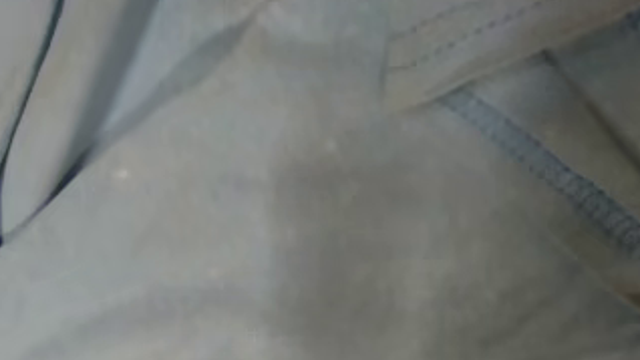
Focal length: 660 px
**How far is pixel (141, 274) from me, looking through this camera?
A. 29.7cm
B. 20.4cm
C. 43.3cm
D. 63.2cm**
B

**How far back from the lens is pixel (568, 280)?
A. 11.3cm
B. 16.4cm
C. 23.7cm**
B

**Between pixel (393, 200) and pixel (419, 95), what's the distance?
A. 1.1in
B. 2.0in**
A

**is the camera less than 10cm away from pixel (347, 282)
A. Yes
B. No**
B

